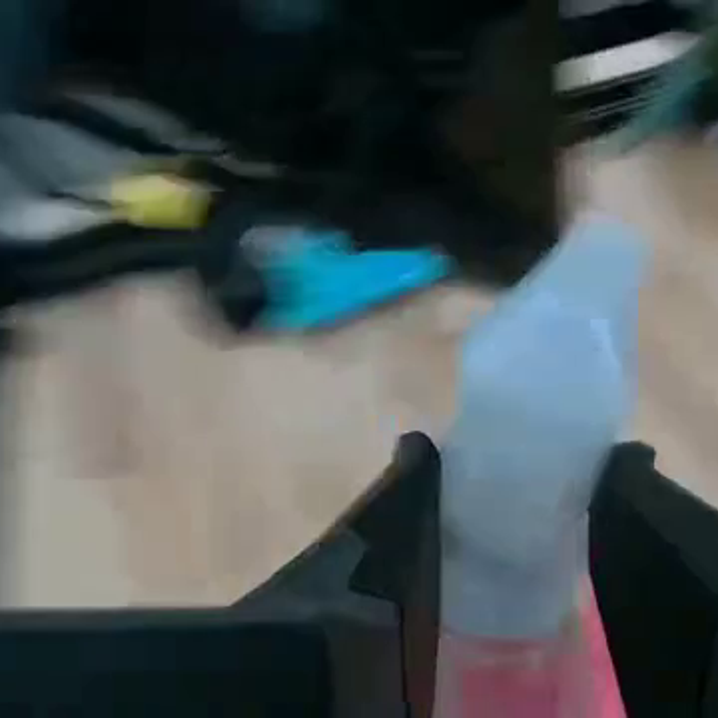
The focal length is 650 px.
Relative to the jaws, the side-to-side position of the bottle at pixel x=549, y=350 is 0.2 cm to the right.
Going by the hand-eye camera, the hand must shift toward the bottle up.
